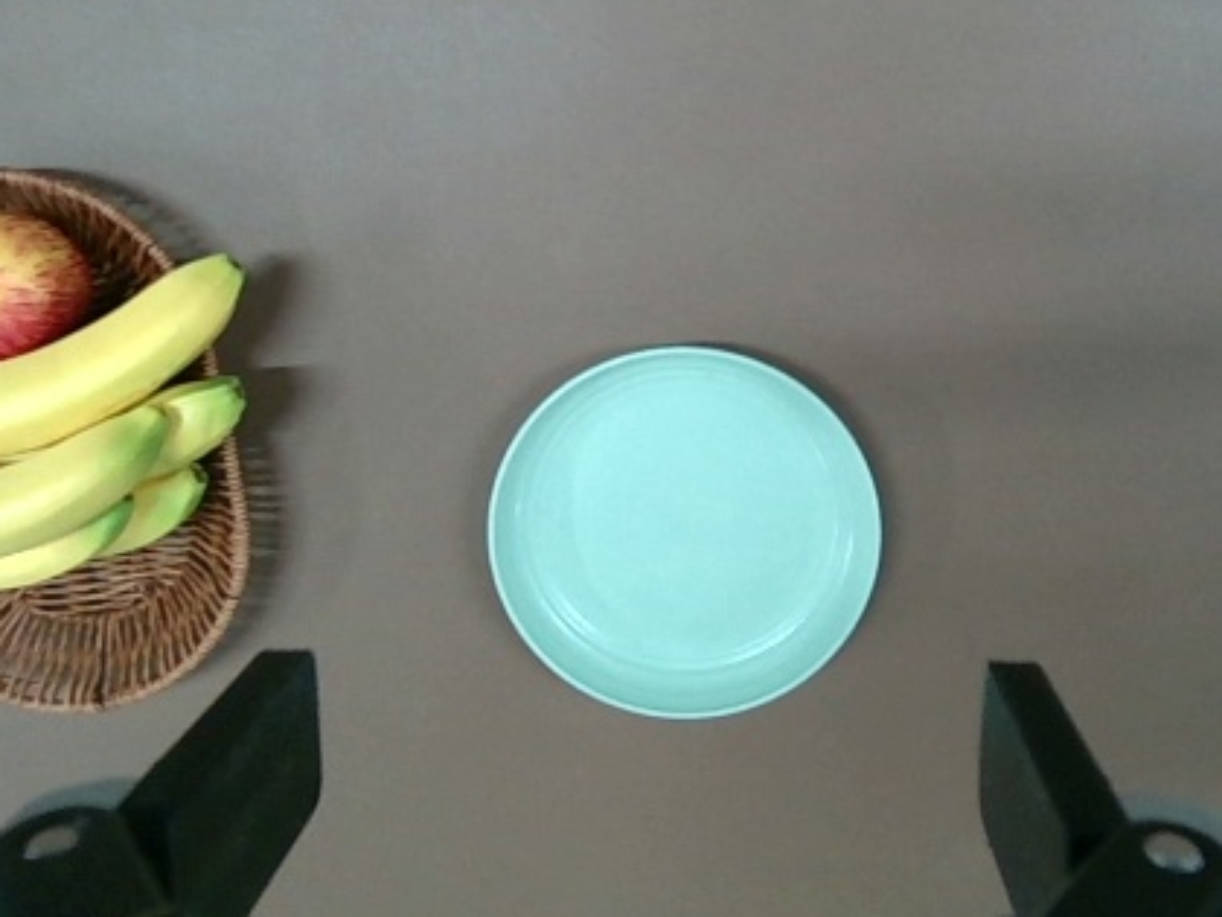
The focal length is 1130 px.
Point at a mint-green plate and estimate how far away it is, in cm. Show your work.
Pixel: (688, 534)
Opposite edges: (490, 532), (880, 532)
Span in pixels = 880 − 490 = 390 px
Real span ≈ 19.9 cm
Depth = focal length × real span ÷ span in pixels = 1130 × 19.9 ÷ 390 = 57.7 cm
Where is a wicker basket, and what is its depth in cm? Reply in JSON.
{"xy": [85, 641], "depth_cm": 59.3}
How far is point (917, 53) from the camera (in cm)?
55.4
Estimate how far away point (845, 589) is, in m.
0.58
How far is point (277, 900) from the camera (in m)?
0.64
